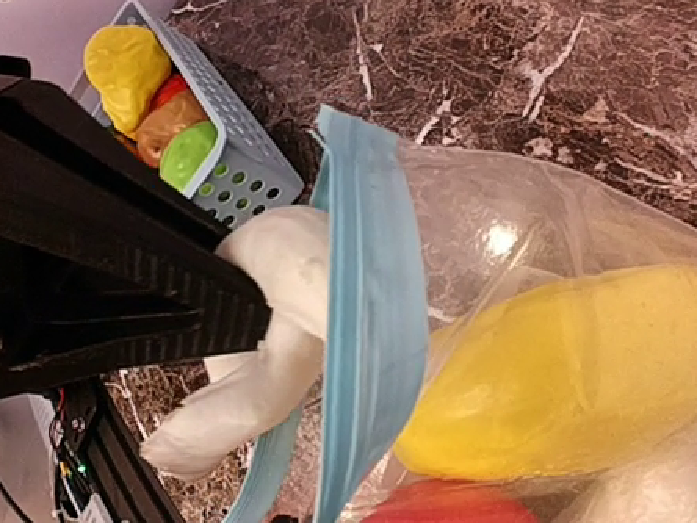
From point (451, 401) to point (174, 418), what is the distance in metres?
0.075

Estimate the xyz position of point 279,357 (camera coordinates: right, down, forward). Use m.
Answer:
(-0.015, 0.020, 0.112)

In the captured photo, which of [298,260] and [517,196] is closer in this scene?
[298,260]

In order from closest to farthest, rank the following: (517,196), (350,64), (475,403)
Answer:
(475,403)
(517,196)
(350,64)

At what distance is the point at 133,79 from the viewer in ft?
1.222

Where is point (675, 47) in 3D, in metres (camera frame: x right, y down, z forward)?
(0.168, -0.107, 0.225)

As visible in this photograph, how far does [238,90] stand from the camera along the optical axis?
16.89 inches

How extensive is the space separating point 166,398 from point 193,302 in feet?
1.043

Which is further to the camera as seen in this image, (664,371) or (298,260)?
(664,371)

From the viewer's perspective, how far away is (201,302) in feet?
0.346

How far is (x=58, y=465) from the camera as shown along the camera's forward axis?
464mm

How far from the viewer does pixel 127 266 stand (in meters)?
0.097

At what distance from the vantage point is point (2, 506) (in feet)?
1.797

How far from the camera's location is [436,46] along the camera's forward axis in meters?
0.316

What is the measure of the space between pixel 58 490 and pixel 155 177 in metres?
0.496

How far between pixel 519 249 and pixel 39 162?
0.712 feet

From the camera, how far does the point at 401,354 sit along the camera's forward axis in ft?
0.304

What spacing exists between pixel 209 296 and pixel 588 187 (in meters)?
0.199

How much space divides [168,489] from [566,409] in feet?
1.053

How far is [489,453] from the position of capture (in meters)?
0.150

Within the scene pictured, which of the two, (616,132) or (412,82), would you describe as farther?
(412,82)

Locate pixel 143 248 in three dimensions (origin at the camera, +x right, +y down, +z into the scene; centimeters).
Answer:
(-3.9, -0.3, 9.7)

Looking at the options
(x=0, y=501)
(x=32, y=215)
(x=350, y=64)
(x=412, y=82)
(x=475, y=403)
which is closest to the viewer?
(x=32, y=215)
